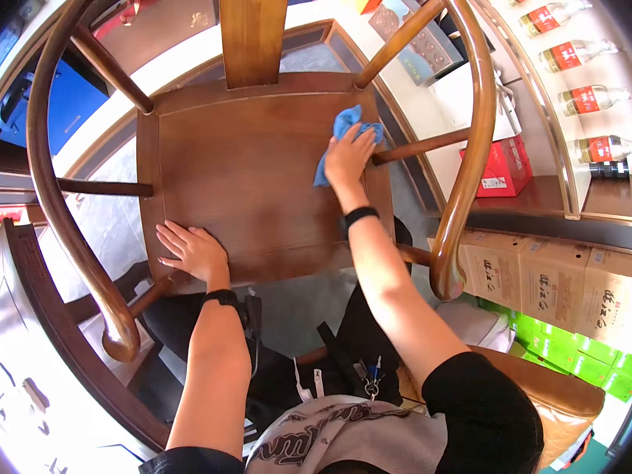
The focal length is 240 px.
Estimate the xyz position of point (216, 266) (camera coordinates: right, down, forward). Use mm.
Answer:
(-186, 56, 426)

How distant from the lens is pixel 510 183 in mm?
669

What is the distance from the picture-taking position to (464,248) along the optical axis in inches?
33.36

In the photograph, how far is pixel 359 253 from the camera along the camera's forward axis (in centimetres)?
37.3

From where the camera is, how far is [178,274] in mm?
445

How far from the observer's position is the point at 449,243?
0.312 metres

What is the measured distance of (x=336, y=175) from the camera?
0.431 metres

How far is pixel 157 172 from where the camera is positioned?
408 mm

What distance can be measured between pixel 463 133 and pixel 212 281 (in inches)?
18.78

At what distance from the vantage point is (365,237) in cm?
37.3

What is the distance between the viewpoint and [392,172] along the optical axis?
1011 millimetres

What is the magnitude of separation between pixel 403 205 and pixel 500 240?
46.1 centimetres

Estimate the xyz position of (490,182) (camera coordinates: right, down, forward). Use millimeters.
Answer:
(692, -215, 766)

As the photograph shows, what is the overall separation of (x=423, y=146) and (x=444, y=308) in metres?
0.941

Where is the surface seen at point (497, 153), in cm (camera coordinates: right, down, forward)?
(66.6, -30.6, 66.7)
